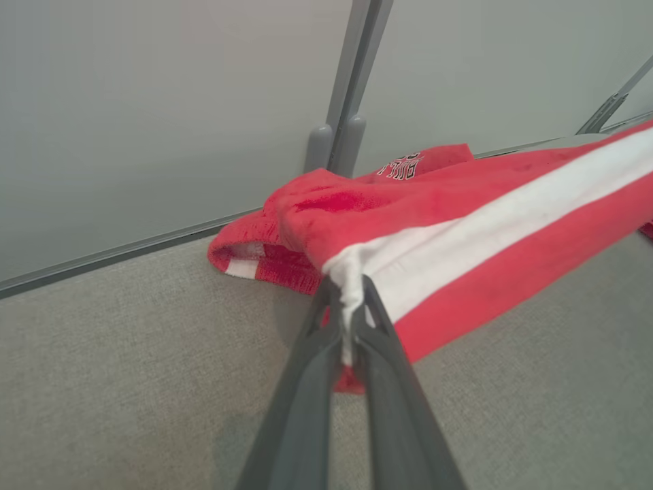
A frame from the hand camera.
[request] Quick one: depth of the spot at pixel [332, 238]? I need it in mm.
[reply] roughly 117 mm
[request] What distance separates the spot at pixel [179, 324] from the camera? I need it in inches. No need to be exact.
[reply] roughly 9 in
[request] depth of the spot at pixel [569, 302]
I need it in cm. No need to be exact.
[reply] roughly 28 cm
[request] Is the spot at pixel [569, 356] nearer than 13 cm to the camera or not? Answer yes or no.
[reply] no
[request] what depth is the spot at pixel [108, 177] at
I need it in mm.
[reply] roughly 436 mm
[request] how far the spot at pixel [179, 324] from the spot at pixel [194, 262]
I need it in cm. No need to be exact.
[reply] roughly 5 cm
